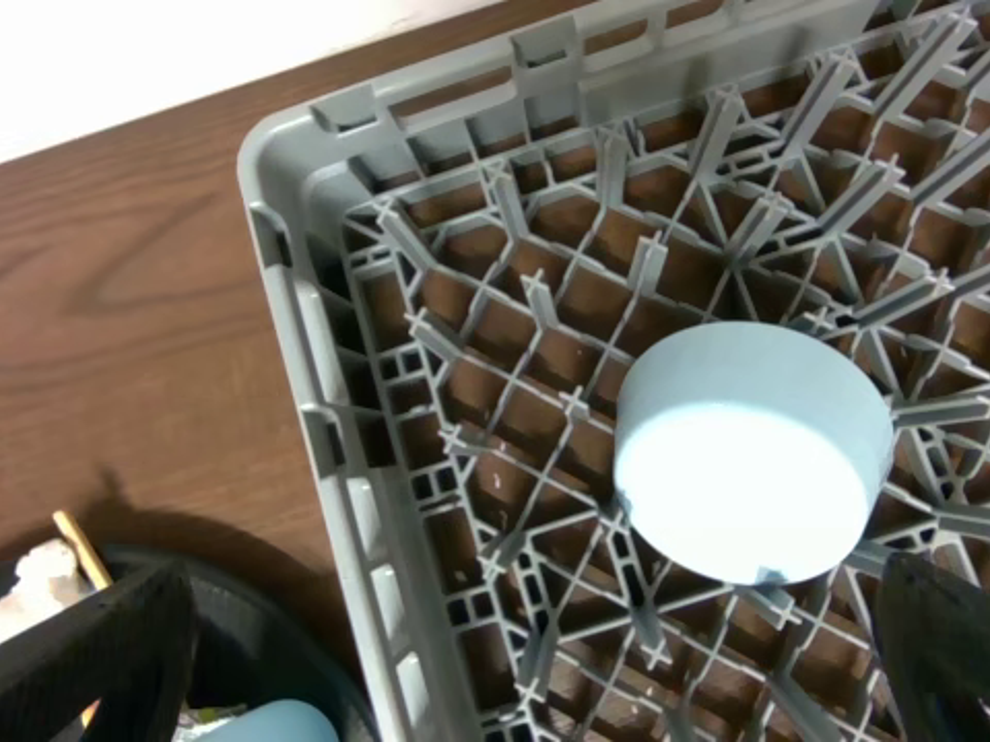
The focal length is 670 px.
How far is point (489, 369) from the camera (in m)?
0.365
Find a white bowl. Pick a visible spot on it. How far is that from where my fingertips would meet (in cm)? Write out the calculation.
Where the fingertips would meet: at (532, 613), depth: about 9.5 cm
White bowl: at (753, 442), depth: about 24.7 cm
Forward = object depth - fingertip depth = 24.7 - 9.5 = 15.2 cm
Right of the fingertips: about 8.1 cm
Down from the fingertips: about -0.7 cm
Total distance = sqrt(forward^2 + right^2 + down^2) = sqrt(15.2^2 + 8.1^2 + (-0.7)^2) = 17.2 cm
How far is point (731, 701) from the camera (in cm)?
33.8
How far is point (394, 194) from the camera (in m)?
0.378
